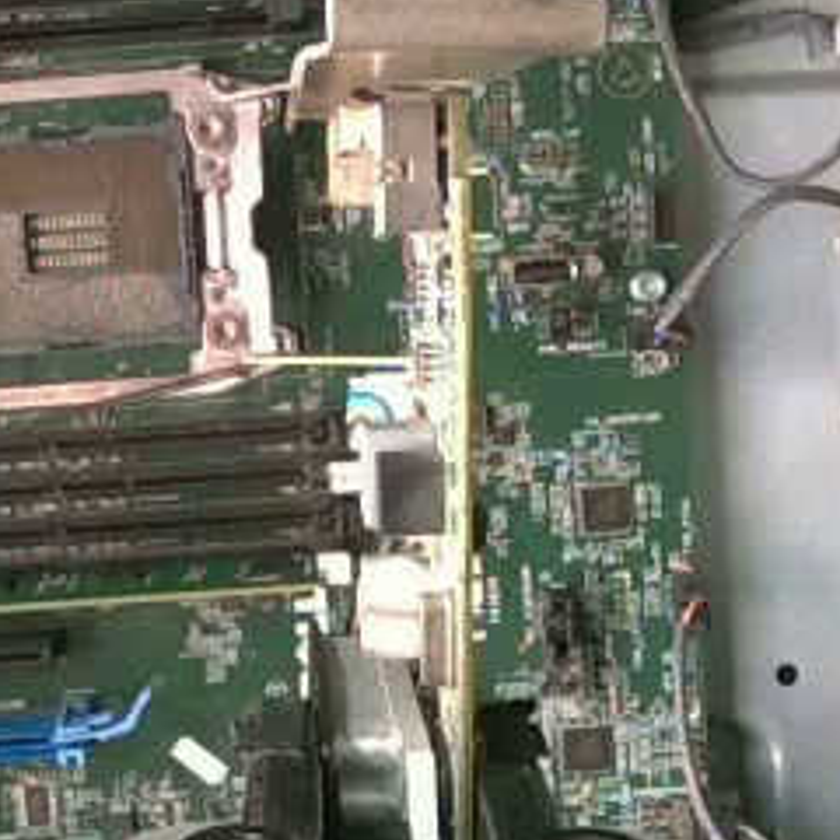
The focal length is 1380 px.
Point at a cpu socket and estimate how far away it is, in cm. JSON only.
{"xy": [57, 236], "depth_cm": 32.0}
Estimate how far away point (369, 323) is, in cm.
32.3
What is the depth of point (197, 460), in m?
0.323
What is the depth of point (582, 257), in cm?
31.4
